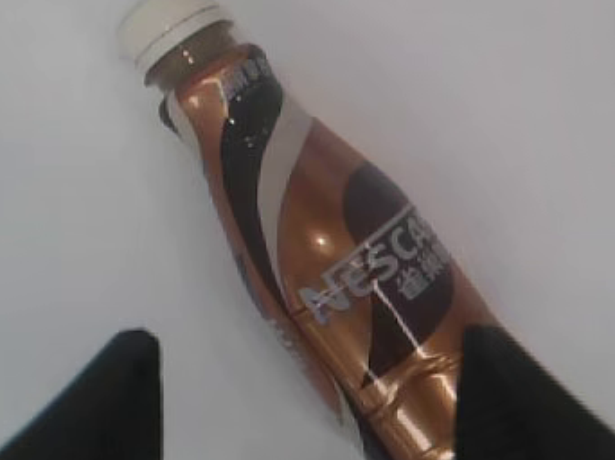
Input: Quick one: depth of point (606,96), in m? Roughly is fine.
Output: 0.30 m
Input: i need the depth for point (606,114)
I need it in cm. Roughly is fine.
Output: 30 cm
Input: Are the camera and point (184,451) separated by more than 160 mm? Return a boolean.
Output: True
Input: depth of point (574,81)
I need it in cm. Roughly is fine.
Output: 30 cm
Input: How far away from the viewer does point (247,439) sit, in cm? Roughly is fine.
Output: 30 cm
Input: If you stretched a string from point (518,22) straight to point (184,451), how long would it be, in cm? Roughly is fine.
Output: 18 cm
